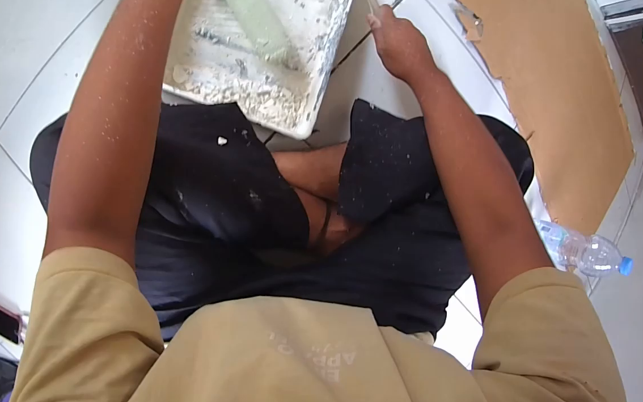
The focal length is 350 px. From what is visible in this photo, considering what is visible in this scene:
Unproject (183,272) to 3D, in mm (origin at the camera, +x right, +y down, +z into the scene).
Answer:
(-158, 88, 382)

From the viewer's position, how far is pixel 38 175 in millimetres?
295

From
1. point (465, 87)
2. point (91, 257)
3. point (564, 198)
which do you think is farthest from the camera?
point (564, 198)

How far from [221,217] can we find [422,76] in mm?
343

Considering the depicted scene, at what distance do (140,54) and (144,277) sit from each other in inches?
9.88

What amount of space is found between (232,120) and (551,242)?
75.0 centimetres

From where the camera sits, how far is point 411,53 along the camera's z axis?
0.49m

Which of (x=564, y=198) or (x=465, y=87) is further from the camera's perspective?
(x=564, y=198)

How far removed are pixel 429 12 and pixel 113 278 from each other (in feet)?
2.31

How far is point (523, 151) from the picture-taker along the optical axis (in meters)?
0.48

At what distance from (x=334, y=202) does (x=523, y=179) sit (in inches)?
11.92

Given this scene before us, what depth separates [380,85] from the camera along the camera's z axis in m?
0.62

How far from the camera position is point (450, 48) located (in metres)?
0.65

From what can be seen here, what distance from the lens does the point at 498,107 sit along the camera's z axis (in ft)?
2.31

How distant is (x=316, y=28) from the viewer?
543 millimetres

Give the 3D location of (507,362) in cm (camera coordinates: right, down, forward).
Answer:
(14.9, 12.8, 22.5)

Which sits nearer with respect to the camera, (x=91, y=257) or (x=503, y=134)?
(x=91, y=257)

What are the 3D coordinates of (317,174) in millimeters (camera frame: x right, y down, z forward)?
(-6, -40, 522)

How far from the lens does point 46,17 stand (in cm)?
41.5

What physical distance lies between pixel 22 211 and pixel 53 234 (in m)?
0.36

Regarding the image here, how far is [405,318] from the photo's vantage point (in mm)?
472

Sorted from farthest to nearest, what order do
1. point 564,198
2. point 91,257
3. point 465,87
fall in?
point 564,198, point 465,87, point 91,257
